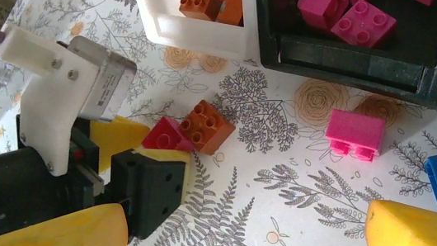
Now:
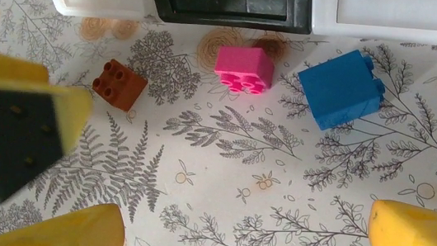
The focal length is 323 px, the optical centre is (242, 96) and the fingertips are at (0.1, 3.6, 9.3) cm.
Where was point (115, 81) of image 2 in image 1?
[206, 127]
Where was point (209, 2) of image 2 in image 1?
[323, 58]
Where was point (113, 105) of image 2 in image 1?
[200, 150]
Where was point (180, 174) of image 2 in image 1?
[271, 233]
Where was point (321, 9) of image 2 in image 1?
out of view
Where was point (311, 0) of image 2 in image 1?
out of view
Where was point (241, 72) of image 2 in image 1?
[356, 144]
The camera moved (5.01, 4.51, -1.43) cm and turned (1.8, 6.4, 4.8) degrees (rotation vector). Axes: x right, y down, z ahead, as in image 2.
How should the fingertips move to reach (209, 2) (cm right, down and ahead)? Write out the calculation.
In image 1: (323, 58)
Lens distortion: small
Without the rotation = (323, 58) rotated by (-1.8, -6.4, -4.8) degrees = (282, 64)
Shift in x = 282 - 209 = 73 px
Pixels from centre = 282 - 242 = 40 px
Depth = (focal length * move right - pixels from centre * move ahead) / shift = (323 * 5.01 - 40 * (-1.43)) / 73 = (1618.23 - (-57.2)) / 73 = 1675.43 / 73 = 23.0 cm
Right of the camera = (x - centre x) * depth / focal length = (209 - 242) * 23.0 / 323 = -2.3 cm
Down from the camera = (y - centre y) * depth / focal length = (2 - 96) * 23.0 / 323 = -6.7 cm
From the fingertips = (right, down, depth) - fingertips = (-2.3, -6.7, 23.0) - (0.1, 3.6, 9.3) = (-2.4, -10.3, 13.7) cm
Is that point where the fingertips would close? no
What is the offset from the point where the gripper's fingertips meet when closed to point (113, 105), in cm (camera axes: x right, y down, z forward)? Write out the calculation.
In image 1: (200, 150)
Lens distortion: small
Without the rotation = (200, 150) rotated by (-1.8, -6.4, -4.8) degrees = (168, 167)
Shift in y = 167 - 105 = 62 px
Pixels from centre = 167 - 96 = 71 px
Depth = (focal length * move down - pixels from centre * move ahead) / shift = (323 * 4.51 - 71 * (-1.43)) / 62 = (1456.73 - (-101.53)) / 62 = 1558.26 / 62 = 25.1 cm
Right of the camera = (x - centre x) * depth / focal length = (113 - 242) * 25.1 / 323 = -10.0 cm
Down from the camera = (y - centre y) * depth / focal length = (105 - 96) * 25.1 / 323 = 0.7 cm
From the fingertips = (right, down, depth) - fingertips = (-10.0, 0.7, 25.1) - (0.1, 3.6, 9.3) = (-10.1, -2.9, 15.8) cm
Is that point where the fingertips would close? no
